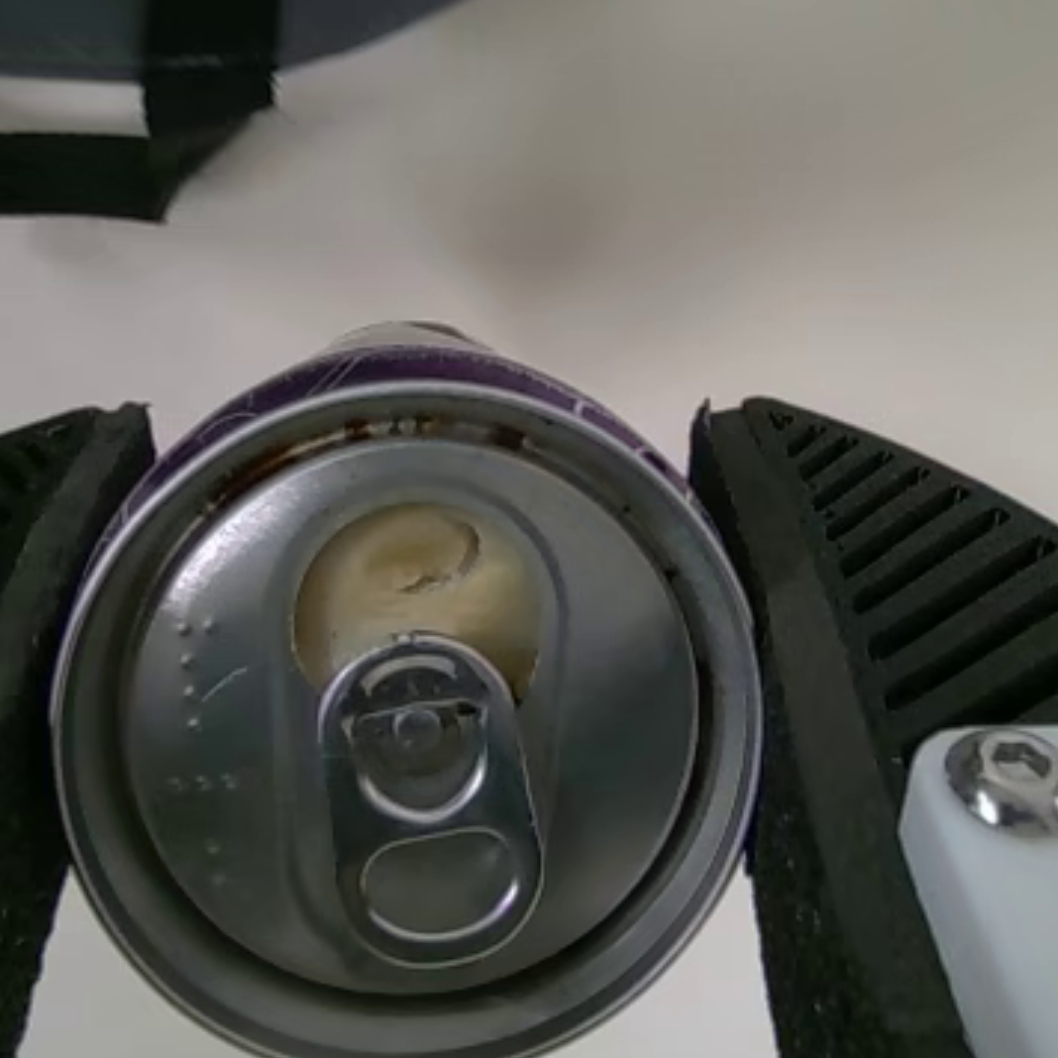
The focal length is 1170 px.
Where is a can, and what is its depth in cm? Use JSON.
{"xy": [408, 711], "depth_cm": 8.7}
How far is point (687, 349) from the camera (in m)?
0.351
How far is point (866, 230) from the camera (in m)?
0.359
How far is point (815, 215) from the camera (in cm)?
35.9
